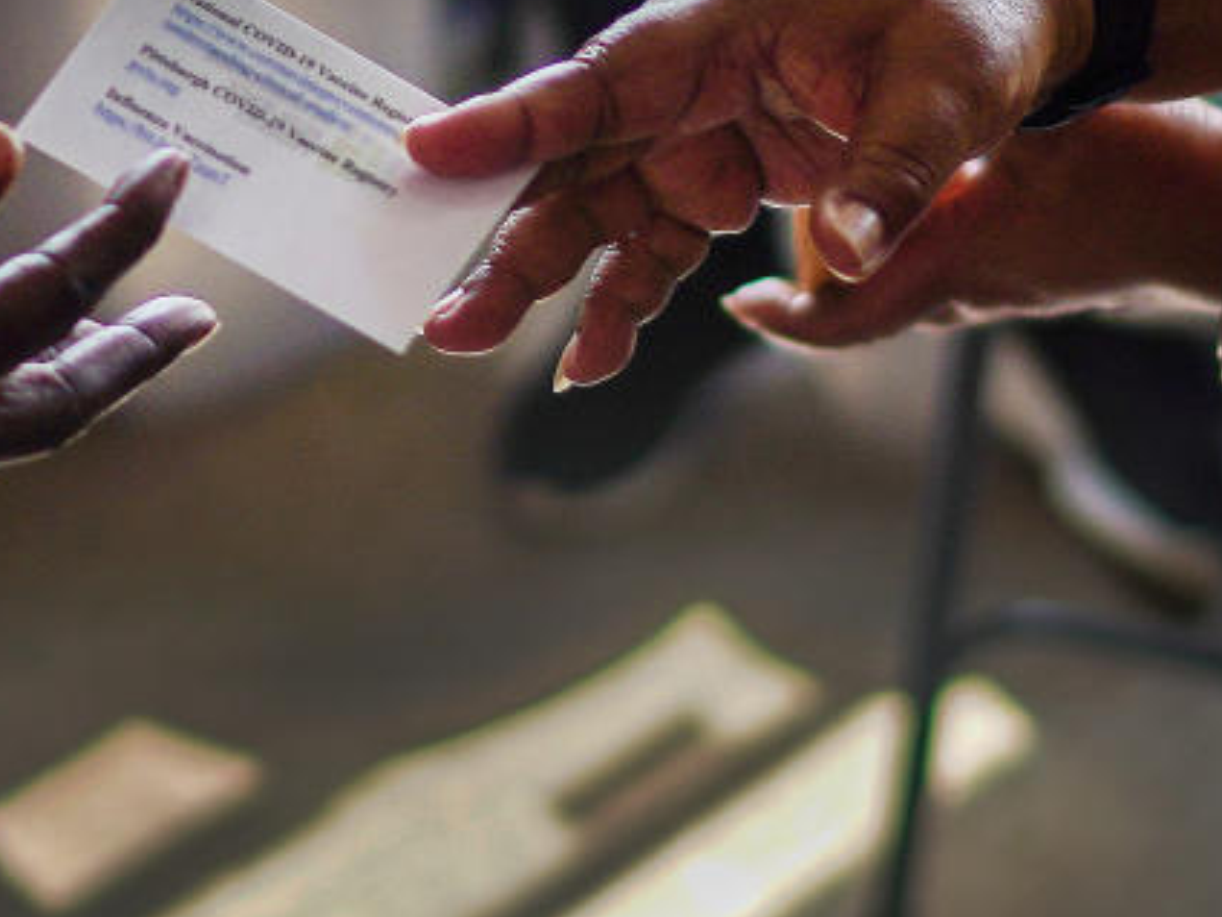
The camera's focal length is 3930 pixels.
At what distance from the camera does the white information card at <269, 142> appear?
75.6 cm.

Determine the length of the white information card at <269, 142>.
8.5 cm.

